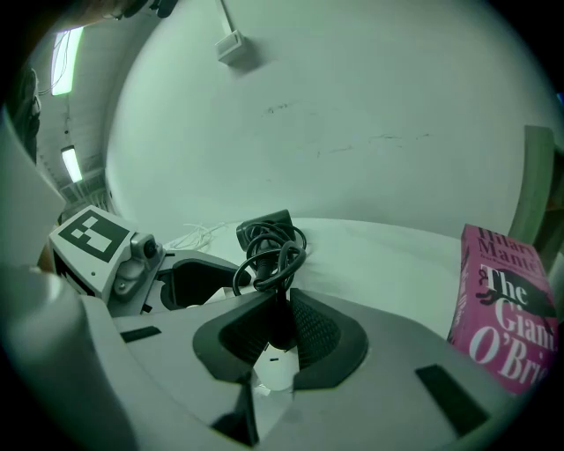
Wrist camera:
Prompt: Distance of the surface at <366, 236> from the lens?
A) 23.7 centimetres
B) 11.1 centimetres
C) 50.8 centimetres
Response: A

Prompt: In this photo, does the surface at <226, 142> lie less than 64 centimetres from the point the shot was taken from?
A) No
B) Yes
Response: B

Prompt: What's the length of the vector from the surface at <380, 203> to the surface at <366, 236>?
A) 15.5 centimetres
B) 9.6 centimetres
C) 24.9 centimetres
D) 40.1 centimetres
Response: A

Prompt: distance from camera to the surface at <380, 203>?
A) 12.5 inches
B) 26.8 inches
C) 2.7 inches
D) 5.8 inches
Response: A

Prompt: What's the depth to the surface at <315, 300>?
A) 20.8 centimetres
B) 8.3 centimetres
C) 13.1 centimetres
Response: B

